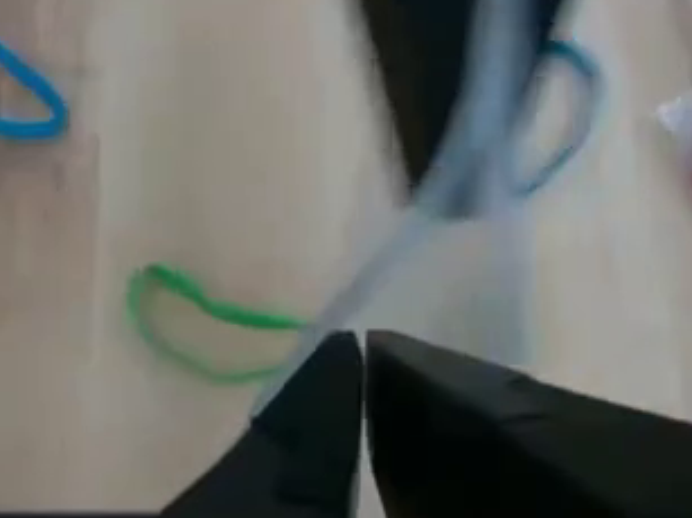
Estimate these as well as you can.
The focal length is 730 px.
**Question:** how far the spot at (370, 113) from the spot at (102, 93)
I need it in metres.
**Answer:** 0.101 metres

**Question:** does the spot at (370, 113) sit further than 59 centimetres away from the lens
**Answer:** Nope

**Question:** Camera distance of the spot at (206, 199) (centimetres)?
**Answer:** 25.1 centimetres

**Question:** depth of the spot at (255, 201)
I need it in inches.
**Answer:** 10.1 inches

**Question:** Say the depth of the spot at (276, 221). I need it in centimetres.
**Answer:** 25.7 centimetres

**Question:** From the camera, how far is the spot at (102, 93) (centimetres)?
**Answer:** 24.9 centimetres

